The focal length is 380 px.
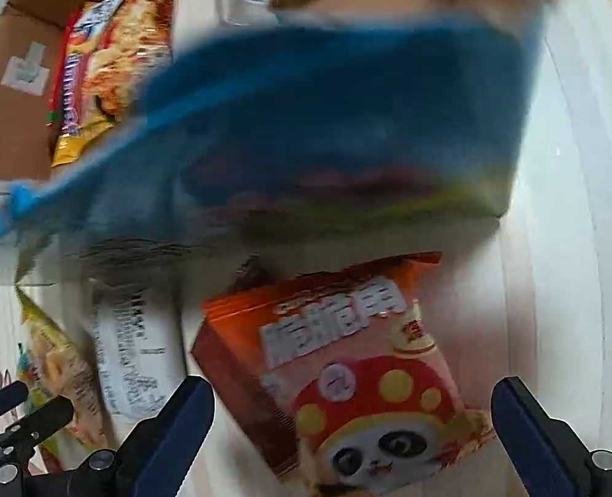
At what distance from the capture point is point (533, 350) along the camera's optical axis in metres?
0.122

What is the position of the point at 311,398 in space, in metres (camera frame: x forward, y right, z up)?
(0.118, 0.001, -0.049)

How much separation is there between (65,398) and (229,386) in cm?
12.0

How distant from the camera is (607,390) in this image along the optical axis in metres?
0.107

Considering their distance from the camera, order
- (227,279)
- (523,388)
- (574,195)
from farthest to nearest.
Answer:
(227,279) → (574,195) → (523,388)

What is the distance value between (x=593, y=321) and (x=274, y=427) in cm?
14.3

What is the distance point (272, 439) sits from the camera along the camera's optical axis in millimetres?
159

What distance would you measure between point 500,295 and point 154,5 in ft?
0.794

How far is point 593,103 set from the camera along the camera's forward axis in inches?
4.48

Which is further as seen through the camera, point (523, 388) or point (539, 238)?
point (539, 238)

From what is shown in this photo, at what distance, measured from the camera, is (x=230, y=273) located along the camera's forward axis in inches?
7.18

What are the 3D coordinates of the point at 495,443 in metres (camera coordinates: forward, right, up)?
(0.124, 0.075, -0.078)

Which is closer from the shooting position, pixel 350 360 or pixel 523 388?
pixel 523 388

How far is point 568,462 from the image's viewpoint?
0.057 metres

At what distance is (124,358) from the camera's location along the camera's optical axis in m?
0.206

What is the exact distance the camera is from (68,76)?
8.08 inches
